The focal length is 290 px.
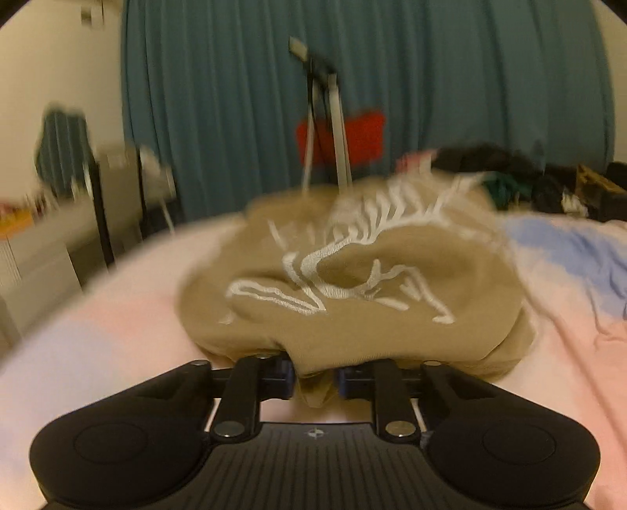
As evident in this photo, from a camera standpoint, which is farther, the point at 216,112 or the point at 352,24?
the point at 216,112

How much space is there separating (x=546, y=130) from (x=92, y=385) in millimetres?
1759

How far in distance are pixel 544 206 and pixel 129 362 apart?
120.0 cm

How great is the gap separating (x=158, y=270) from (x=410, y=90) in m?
1.29

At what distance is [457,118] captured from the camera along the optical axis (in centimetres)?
112.6

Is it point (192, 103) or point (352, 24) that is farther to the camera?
point (192, 103)

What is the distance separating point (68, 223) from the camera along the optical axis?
0.83 m

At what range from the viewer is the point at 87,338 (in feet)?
0.83

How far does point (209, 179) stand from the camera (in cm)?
151.0

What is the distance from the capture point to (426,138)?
1.21 m

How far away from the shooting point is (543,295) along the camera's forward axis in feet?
0.77

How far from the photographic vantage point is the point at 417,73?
3.503ft

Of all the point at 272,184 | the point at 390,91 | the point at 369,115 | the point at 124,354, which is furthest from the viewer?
the point at 272,184

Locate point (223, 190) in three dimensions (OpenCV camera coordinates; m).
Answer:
(-0.499, -0.425, 1.524)

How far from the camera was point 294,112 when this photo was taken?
4.194ft

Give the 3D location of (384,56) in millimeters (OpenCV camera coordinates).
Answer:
(320, -971, 1061)

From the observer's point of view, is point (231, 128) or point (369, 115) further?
point (231, 128)

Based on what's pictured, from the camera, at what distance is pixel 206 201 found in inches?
61.80

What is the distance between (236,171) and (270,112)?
1.203 ft

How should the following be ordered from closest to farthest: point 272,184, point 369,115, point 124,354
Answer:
point 124,354
point 369,115
point 272,184

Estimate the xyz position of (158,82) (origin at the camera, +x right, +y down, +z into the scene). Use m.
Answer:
(-0.931, -1.101, 1.298)

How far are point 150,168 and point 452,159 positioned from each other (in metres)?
1.50

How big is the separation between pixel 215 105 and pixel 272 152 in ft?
1.39
